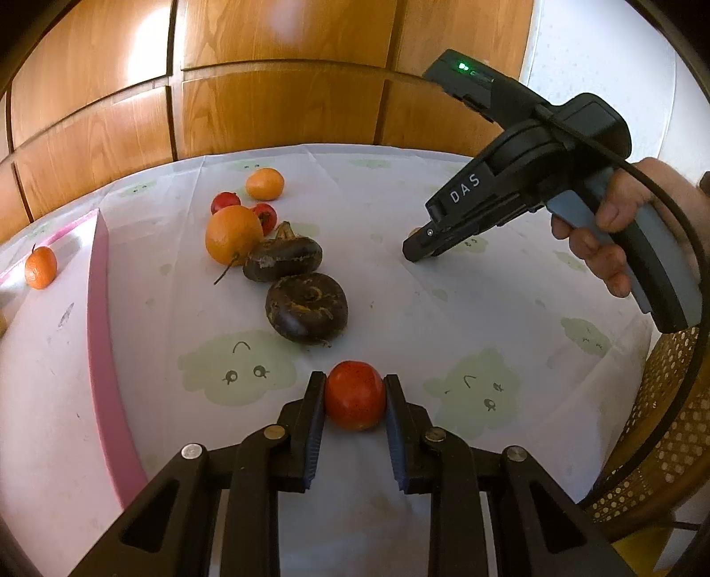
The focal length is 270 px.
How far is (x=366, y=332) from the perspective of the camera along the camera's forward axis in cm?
15.3

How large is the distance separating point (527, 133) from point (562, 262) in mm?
272

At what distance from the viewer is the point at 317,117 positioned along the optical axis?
0.40 metres

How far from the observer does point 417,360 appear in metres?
0.14

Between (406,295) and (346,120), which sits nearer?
(406,295)

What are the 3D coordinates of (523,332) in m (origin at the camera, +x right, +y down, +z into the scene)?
(0.125, 0.017, 0.171)

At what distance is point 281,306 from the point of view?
126 mm

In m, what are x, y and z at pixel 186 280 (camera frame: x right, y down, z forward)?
(-0.114, -0.020, 0.161)

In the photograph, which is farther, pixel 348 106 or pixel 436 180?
pixel 348 106

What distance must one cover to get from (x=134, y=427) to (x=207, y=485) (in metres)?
0.07

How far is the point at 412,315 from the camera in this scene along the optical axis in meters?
0.17

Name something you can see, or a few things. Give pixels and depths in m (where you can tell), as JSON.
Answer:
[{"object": "pink tray", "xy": [100, 284]}, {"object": "desk", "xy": [444, 311], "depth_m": 0.174}, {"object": "red tomato", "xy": [355, 395], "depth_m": 0.100}]

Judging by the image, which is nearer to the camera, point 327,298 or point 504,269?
point 327,298

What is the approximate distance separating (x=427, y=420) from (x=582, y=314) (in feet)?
0.79

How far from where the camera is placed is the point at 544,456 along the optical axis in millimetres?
107

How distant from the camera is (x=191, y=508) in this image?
4.3 cm

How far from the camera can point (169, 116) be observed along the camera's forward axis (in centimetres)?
28.4

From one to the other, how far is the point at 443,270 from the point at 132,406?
0.23 m
